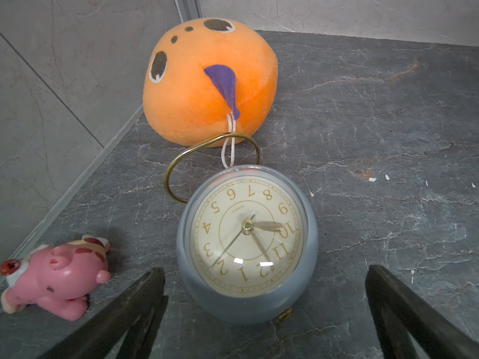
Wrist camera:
Tapping the pink toy on its right edge sends it which way, away from the centre or toward the centre of the image?
away from the centre
Counting pixel rows from the top of the image, which of the clock or the orange plush has the lower row index?
the orange plush
When passing the pink toy over to the orange plush, does the object travel rightward in the photo?
yes
If the photo is rotated 90 degrees clockwise, which ends up farther right: the pink toy or the orange plush?
the orange plush
